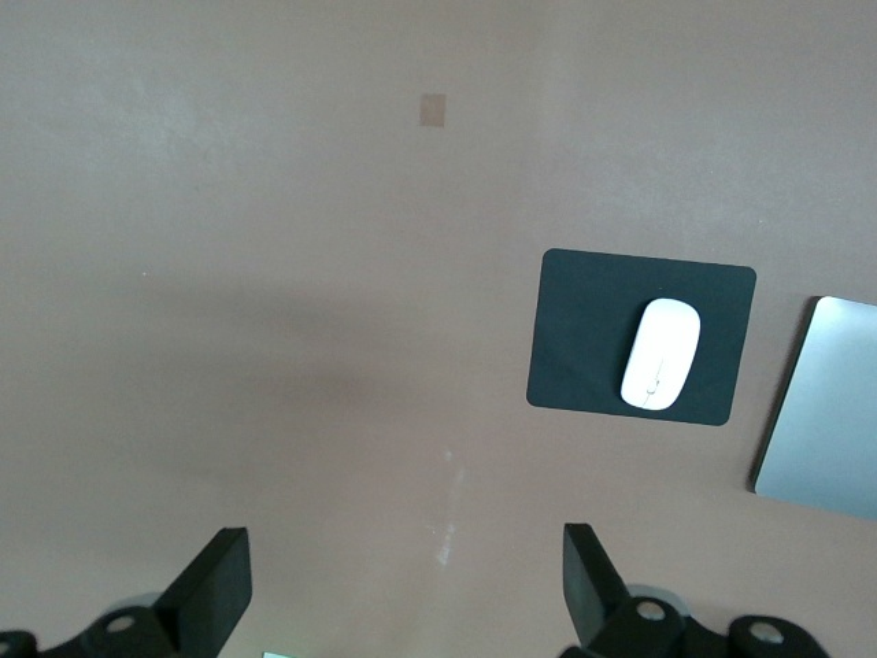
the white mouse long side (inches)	4.4
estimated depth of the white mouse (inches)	20.0
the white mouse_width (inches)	2.2
